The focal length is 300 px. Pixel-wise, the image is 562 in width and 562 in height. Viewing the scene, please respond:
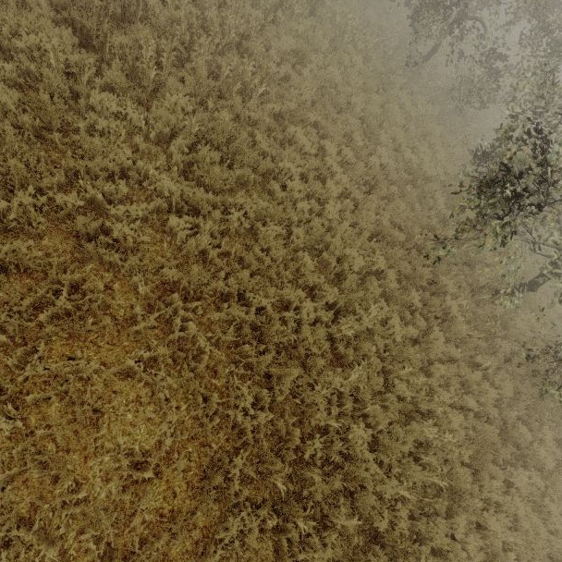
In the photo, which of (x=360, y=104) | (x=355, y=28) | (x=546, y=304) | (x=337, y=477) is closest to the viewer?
(x=337, y=477)

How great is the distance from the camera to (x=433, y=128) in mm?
13583

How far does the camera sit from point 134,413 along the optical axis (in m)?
4.23

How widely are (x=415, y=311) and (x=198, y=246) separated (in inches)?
241

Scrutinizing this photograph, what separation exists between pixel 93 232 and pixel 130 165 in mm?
1589

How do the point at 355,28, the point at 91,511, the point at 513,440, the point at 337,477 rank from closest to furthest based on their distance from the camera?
the point at 91,511 → the point at 337,477 → the point at 513,440 → the point at 355,28

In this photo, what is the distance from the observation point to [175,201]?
18.9 ft

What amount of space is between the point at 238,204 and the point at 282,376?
11.6ft

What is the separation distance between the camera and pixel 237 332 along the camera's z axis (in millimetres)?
5473

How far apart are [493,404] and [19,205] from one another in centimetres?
1148

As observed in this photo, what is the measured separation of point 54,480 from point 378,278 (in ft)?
24.4

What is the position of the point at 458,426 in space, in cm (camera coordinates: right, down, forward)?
(406, 334, 665)

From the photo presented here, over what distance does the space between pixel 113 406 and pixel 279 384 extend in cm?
262

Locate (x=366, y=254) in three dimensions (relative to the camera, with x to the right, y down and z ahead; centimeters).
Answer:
(233, -71, 802)

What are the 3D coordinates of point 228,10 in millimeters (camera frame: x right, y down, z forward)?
(-1588, -8256, 9241)

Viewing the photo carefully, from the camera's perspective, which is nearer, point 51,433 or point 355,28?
point 51,433

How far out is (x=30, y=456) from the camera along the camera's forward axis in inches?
136

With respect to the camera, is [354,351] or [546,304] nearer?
[354,351]

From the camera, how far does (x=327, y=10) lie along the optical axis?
12795 millimetres

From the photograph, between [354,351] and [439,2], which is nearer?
[354,351]

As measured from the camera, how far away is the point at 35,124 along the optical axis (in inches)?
199

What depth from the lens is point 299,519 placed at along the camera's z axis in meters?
4.26

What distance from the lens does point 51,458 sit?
11.5 feet
